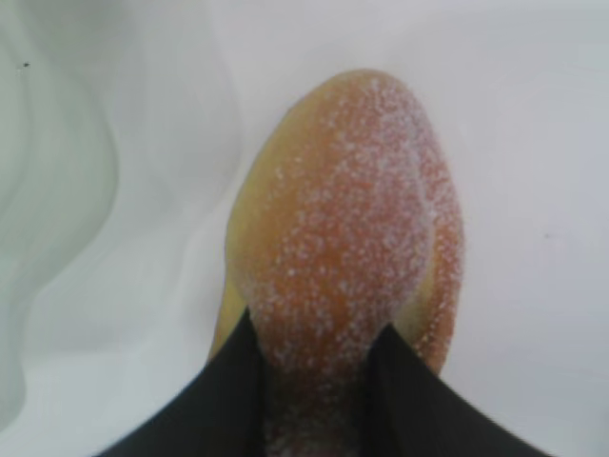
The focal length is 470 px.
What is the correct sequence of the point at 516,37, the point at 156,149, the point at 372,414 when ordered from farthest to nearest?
the point at 156,149, the point at 516,37, the point at 372,414

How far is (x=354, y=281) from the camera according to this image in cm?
9.0

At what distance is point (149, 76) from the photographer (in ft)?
0.49

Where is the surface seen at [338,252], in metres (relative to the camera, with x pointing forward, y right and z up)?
(0.091, 0.006, -0.008)

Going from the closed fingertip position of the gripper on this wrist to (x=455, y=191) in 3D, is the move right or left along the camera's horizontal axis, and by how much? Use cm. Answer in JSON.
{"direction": "right", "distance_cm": 4.1}

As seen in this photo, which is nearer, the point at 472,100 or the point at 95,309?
the point at 472,100

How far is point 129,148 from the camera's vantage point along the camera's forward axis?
153mm

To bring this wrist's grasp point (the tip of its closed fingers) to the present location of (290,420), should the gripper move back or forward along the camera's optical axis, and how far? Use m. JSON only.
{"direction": "back", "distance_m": 0.029}

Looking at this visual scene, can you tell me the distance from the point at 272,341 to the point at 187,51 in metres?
0.10

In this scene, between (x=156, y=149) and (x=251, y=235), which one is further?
(x=156, y=149)

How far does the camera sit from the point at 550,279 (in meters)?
0.14

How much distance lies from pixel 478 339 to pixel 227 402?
0.308ft

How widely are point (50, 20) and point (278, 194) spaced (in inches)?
4.27

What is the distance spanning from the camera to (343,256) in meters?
0.09

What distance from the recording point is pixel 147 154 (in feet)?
0.50

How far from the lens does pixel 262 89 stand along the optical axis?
14.3cm

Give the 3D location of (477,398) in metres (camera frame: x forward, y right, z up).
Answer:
(0.146, 0.053, -0.057)

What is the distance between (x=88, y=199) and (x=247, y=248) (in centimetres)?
8.6

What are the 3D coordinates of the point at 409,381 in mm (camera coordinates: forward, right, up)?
(82, 18, -29)

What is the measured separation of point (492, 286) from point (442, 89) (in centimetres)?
5.9

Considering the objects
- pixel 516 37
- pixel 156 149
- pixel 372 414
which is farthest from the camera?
pixel 156 149

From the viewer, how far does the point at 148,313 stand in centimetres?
16.2

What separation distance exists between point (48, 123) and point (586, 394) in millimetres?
187

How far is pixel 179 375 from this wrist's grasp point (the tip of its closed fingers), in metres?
0.07

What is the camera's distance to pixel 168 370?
16.5 cm

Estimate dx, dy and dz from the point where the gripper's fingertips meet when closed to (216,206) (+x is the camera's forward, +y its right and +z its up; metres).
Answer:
(0.031, -0.031, 0.034)

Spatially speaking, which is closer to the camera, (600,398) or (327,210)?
(327,210)
